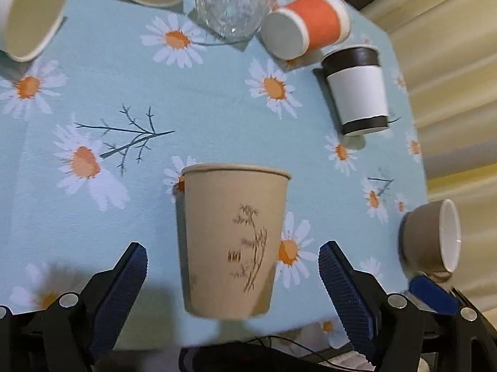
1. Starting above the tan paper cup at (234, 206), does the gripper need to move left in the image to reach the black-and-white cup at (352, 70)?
no
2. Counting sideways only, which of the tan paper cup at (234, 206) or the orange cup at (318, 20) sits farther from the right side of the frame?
the tan paper cup
